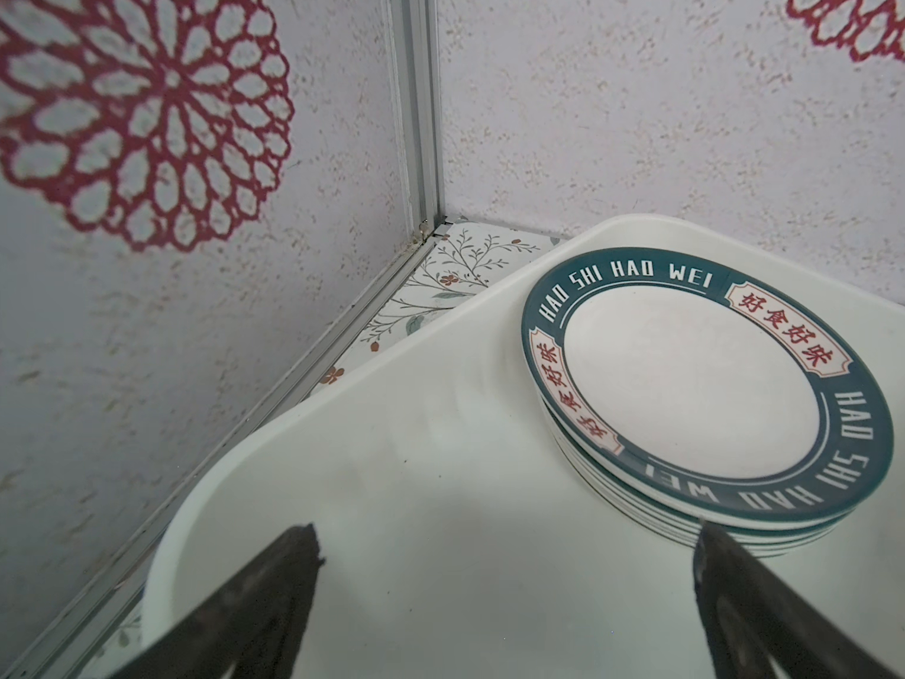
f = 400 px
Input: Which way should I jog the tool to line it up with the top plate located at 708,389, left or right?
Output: right
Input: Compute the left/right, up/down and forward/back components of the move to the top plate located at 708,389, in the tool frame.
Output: 11.5 cm right, 4.0 cm down and 11.5 cm forward
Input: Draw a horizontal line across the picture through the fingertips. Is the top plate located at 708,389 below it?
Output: no
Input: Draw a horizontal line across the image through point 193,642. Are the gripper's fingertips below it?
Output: no
